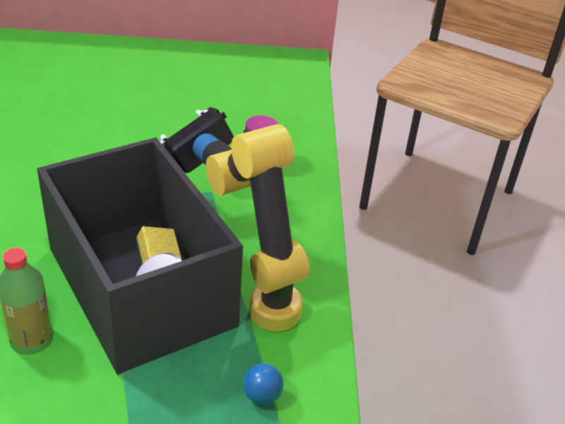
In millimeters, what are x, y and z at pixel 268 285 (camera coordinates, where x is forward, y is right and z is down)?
(1121, -20, 107)

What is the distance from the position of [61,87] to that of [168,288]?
2.696 ft

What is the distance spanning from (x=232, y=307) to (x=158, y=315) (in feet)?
0.416

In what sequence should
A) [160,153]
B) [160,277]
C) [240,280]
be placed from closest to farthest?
[160,277] → [240,280] → [160,153]

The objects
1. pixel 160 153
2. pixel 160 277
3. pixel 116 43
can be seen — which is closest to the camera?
pixel 160 277

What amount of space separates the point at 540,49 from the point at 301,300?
1512mm

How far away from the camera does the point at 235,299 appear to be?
1.142 metres

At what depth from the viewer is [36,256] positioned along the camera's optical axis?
127.7cm

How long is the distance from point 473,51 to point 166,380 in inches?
68.73

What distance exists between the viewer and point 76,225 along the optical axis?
108.7cm

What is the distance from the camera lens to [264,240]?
111.7cm

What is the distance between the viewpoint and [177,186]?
121.6 centimetres

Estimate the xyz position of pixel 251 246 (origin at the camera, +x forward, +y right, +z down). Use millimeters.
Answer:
(1334, -54, 61)

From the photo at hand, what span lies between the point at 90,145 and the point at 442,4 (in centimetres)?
136.0

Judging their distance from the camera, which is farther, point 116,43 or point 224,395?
point 116,43

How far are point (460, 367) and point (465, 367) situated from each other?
0.043 ft

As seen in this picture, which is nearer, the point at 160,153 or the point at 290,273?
the point at 290,273

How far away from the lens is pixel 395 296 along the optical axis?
223.0 cm

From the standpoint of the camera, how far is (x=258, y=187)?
108.7cm

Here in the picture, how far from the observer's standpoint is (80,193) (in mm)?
1243

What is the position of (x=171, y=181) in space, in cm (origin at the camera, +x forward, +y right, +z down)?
(123.6, -18.0, -4.9)

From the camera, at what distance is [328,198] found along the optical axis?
145.4cm
